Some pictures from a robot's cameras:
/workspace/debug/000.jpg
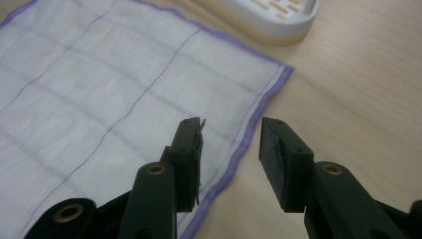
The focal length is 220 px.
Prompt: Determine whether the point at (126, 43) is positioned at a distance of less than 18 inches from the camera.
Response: yes

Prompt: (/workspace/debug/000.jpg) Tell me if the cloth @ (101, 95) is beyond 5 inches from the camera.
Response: yes

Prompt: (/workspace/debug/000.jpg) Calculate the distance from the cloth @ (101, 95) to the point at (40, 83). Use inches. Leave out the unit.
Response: 2

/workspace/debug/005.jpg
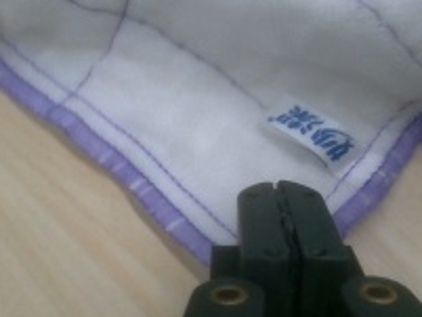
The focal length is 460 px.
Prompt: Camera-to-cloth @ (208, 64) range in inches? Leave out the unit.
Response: 5

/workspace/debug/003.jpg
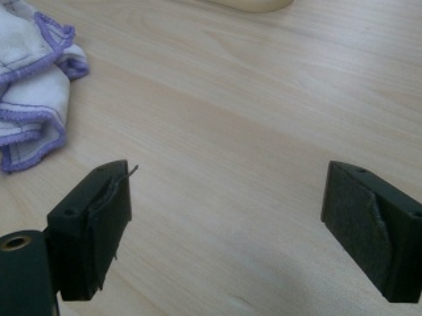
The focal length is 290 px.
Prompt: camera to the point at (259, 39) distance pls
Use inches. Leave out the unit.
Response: 9

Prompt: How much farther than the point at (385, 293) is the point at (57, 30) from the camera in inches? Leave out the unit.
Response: 5

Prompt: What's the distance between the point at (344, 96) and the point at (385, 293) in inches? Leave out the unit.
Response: 6

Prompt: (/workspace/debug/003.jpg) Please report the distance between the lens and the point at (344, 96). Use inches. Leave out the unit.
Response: 7

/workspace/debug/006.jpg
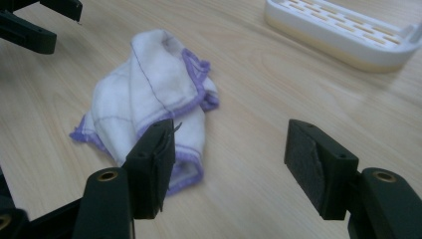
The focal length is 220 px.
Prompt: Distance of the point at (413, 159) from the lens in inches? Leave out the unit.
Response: 6

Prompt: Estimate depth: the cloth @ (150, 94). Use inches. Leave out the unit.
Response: 6

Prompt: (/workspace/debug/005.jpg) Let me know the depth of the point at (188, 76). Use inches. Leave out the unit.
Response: 5

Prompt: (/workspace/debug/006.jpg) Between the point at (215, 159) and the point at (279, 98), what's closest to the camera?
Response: point at (215, 159)

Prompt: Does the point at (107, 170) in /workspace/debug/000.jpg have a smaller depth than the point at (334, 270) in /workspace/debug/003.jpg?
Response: no

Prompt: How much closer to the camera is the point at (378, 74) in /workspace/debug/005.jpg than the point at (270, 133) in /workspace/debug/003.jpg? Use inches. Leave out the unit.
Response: 2

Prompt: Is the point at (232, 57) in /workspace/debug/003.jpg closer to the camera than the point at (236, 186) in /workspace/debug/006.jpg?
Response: no

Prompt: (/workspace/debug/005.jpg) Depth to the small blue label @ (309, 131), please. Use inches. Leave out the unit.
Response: 4

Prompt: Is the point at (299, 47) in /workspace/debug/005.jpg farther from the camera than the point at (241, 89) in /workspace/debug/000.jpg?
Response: no

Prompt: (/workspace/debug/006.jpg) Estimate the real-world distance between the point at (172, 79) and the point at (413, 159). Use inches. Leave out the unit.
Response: 7

